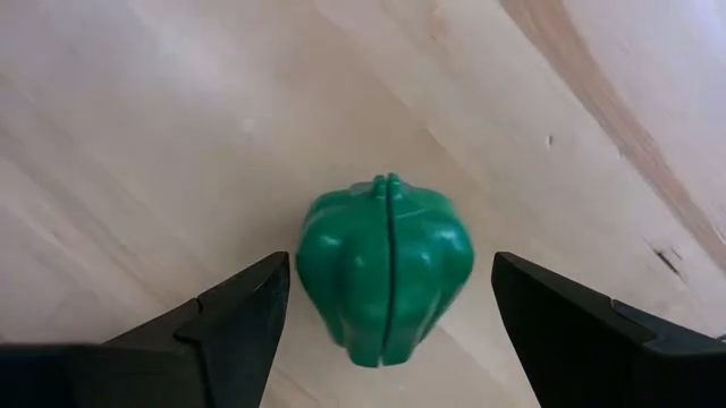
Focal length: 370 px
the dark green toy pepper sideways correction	Left by 0.5 cm
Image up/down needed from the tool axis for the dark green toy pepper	Up
